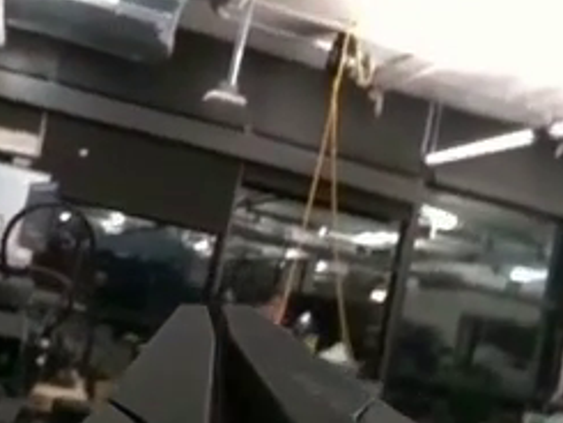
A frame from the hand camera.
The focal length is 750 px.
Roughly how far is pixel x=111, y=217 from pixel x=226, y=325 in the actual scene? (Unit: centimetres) 487.6 cm
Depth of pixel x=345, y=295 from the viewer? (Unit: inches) 206.7 in
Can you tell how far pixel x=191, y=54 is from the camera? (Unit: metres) 5.157 m
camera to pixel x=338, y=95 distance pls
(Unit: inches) 213.1 in
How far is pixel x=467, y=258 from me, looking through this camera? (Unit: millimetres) 5484 mm
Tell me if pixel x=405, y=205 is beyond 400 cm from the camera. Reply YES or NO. YES
